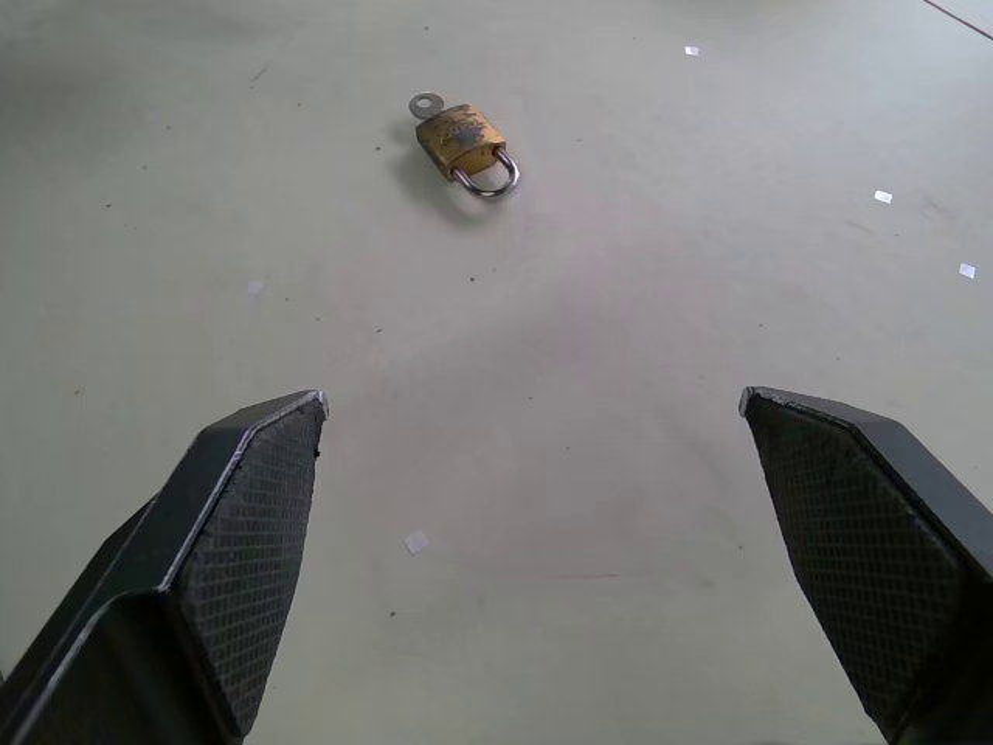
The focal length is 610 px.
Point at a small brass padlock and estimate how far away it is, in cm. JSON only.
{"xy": [456, 135], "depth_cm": 20.9}
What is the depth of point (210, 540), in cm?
6.2
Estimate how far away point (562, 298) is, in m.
0.178
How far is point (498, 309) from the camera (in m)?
0.177
